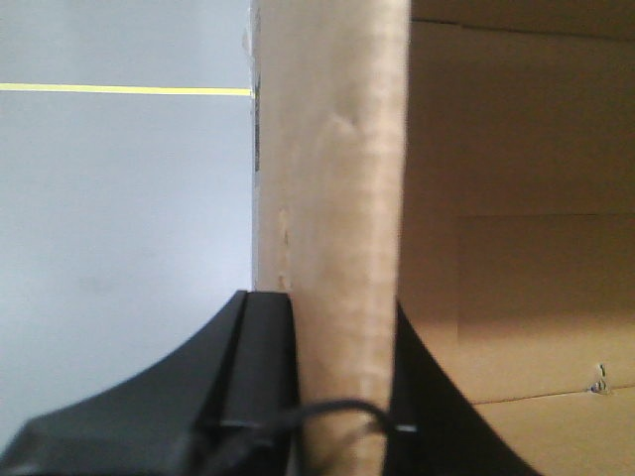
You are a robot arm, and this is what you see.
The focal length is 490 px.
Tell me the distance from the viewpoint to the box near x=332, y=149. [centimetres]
Its depth is about 8.1 centimetres.
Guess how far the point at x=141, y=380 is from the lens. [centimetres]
Close to 7.3 centimetres.
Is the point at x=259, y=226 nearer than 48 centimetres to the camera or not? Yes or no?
yes
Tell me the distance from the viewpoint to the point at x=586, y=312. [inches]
Around 17.7 inches.
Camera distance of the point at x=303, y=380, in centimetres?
Looks like 8.5 centimetres.
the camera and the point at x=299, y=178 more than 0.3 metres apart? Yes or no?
no
